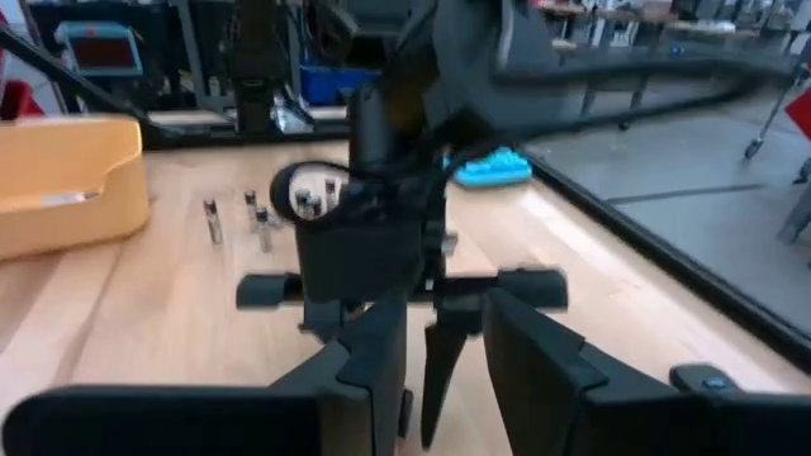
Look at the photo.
| fingertip distance (the small dark cylindrical battery near 249,194) | 331 millimetres. |
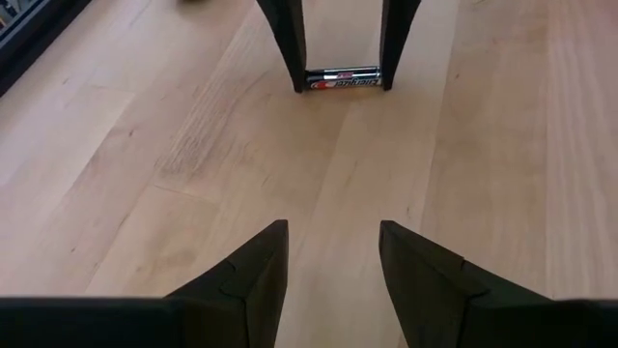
| fingertip distance (the small battery near 363,76) | 100 millimetres. |
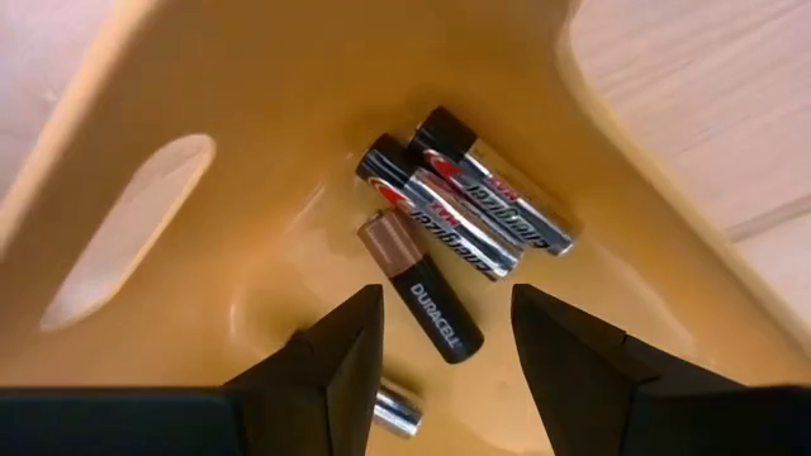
| fingertip distance (the black-and-copper battery near 387,234) | 26 millimetres. |
